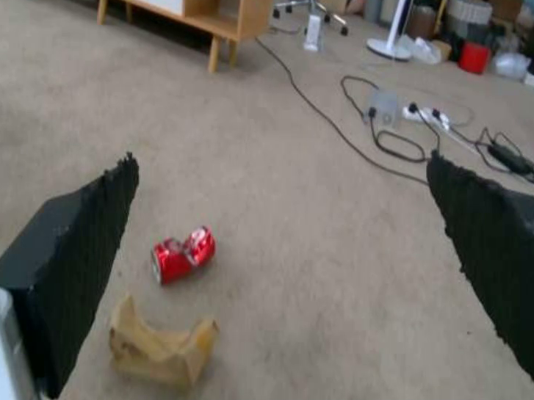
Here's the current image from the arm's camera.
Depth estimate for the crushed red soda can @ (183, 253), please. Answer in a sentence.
From where the picture was taken, the crushed red soda can @ (183, 253) is about 68.8 cm away.
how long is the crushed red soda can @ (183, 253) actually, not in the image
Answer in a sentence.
The estimate for the length of the crushed red soda can @ (183, 253) is 12.7 cm.
